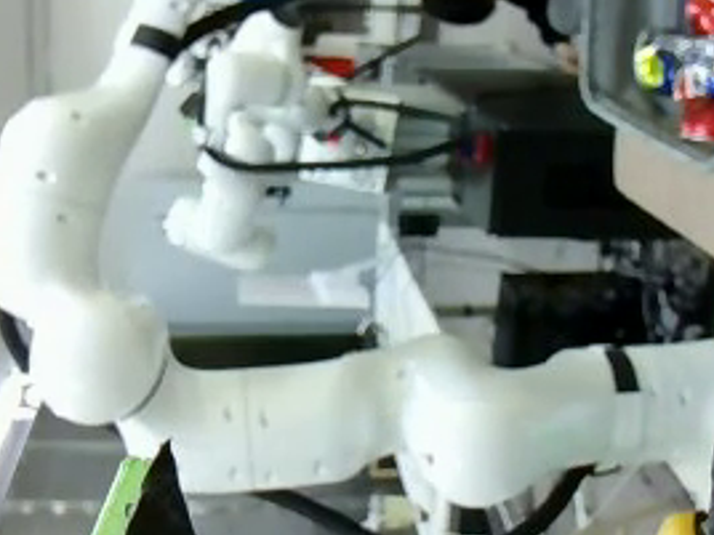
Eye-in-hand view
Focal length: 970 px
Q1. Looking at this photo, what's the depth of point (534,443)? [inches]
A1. 33 in.

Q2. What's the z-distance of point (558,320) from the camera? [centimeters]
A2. 297 cm.

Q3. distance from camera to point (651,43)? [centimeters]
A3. 70 cm.

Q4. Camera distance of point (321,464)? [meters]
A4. 0.84 m.

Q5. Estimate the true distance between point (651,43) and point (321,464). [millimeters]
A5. 442 mm.

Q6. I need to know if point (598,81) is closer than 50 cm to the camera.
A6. No.

